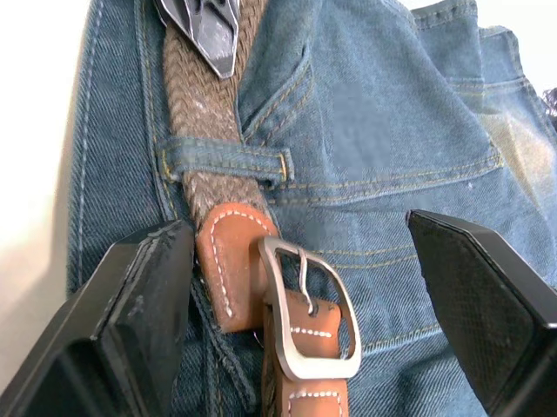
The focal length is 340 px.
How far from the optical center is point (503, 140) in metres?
0.299

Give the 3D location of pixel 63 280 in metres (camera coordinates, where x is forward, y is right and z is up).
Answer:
(0.098, -0.062, -0.021)

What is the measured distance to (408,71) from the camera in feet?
0.786

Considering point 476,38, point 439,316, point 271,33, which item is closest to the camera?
point 439,316

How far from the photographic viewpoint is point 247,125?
0.465 ft

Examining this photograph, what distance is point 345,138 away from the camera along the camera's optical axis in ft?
0.589

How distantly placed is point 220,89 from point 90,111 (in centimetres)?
4.8

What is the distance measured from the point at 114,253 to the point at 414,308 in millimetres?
135

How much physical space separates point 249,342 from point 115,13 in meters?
0.125

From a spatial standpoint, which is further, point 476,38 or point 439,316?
point 476,38

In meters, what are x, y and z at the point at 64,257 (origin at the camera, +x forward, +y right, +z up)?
(0.100, -0.063, -0.015)

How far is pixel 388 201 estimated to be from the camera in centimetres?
18.2

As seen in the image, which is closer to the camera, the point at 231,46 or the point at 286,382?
the point at 286,382

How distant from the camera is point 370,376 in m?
0.132

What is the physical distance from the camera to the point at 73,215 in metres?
0.102

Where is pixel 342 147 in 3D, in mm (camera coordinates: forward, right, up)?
(176, 33, 30)

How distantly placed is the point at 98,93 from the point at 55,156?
0.026 m

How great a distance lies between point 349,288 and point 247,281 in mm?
54

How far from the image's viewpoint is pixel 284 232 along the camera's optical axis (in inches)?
5.29

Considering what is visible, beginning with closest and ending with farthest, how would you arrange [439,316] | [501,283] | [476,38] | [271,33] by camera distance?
[501,283] → [439,316] → [271,33] → [476,38]

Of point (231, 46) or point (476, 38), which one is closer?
point (231, 46)

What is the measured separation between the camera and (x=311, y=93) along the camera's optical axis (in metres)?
0.162

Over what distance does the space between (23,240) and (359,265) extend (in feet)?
0.397
